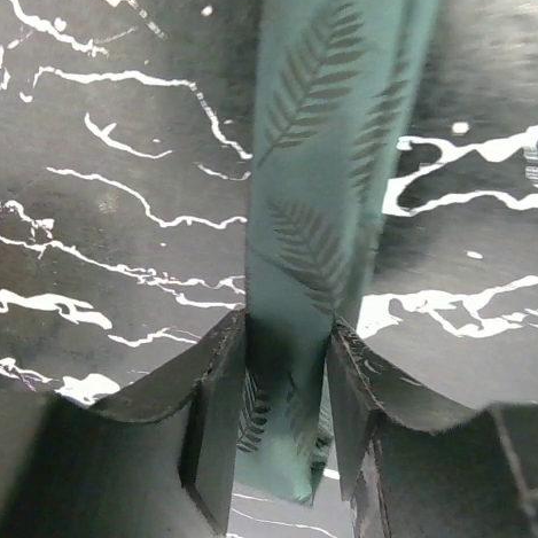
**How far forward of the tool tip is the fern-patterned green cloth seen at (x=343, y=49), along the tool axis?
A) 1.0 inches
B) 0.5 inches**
A

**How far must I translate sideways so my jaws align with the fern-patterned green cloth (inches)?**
right by 0.5 inches

